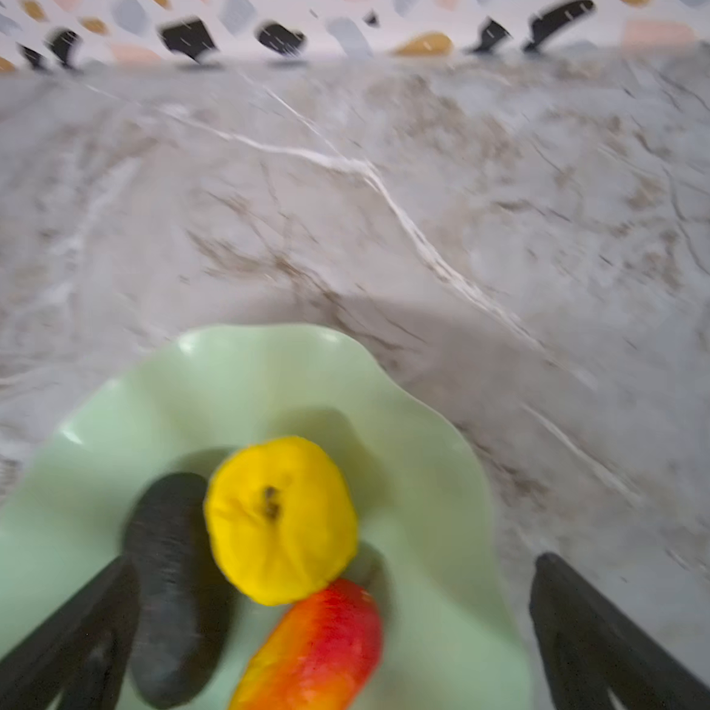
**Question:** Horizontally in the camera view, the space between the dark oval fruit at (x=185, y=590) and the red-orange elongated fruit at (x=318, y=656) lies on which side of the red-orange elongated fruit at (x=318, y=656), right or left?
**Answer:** Left.

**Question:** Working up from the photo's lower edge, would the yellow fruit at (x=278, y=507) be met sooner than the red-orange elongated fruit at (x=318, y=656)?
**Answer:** No.

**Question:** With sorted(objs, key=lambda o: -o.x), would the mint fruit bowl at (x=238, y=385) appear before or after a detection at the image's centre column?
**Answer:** After.

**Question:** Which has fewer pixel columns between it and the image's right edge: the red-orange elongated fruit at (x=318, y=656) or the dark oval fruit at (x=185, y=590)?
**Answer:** The red-orange elongated fruit.

